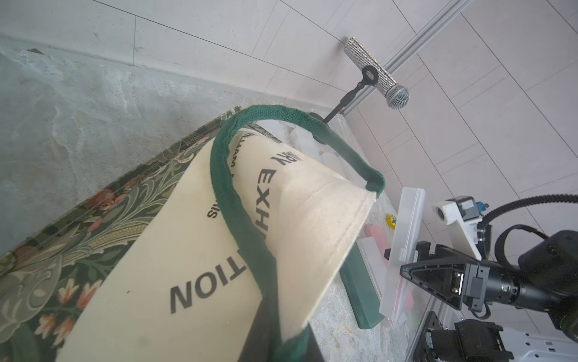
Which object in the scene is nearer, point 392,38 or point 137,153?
point 137,153

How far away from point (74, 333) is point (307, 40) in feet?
1.989

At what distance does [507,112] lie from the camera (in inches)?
22.85

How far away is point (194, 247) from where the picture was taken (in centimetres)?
11.7

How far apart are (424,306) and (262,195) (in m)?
0.713

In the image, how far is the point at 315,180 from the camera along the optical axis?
0.106m

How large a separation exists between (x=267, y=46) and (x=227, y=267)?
511 mm

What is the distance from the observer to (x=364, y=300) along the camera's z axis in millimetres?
431

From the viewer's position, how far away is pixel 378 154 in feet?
2.754

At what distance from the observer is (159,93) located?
1.213ft

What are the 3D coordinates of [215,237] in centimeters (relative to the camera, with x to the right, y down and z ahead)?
(-3.8, 2.7, 11.8)

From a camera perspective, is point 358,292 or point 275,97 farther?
point 275,97

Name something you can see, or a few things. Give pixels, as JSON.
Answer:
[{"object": "green strap", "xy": [247, 232]}]

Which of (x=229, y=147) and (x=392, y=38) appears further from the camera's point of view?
(x=392, y=38)

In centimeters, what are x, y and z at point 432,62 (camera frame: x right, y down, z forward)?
(50.7, -39.4, 67.6)

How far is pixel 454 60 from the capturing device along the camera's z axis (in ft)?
2.100

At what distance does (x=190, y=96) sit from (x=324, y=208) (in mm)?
420

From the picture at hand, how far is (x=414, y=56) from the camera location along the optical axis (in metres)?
0.709
